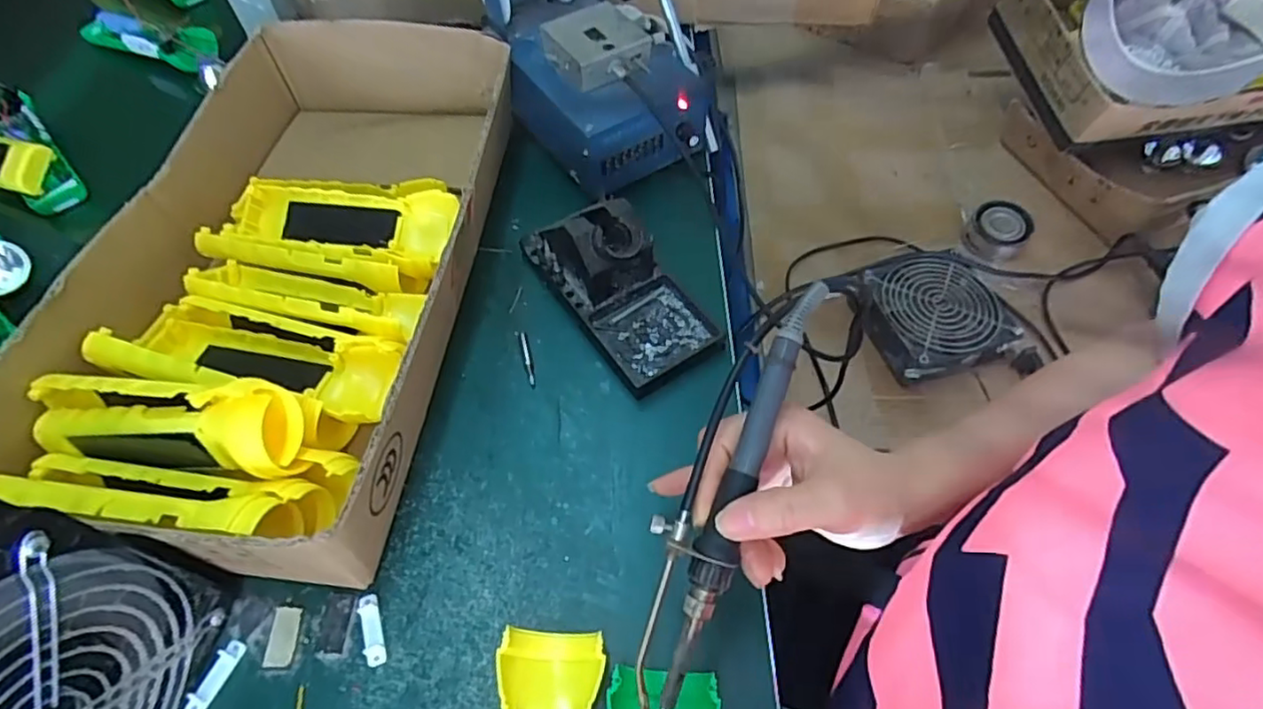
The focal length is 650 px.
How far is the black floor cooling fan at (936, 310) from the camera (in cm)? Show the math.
Edges: (865, 331), (1025, 331)
Actual span: about 16.0 cm
Span in the image = 1025 - 865 = 160 px
Distance from the camera = focal length * actual span / span in the image = 650 * 16.0 / 160 = 65.0 cm
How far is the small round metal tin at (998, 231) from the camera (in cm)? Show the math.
Edges: (962, 231), (1034, 231)
Actual span: about 8.0 cm
Span in the image = 1034 - 962 = 72 px
Distance from the camera = focal length * actual span / span in the image = 650 * 8.0 / 72 = 72.2 cm
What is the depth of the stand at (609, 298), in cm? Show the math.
Edges: (568, 215), (680, 370)
Actual span: about 13.0 cm
Span in the image = sqrt((680 - 568)^2 + (370 - 215)^2) = 191 px
Distance from the camera = focal length * actual span / span in the image = 650 * 13.0 / 191 = 44.2 cm
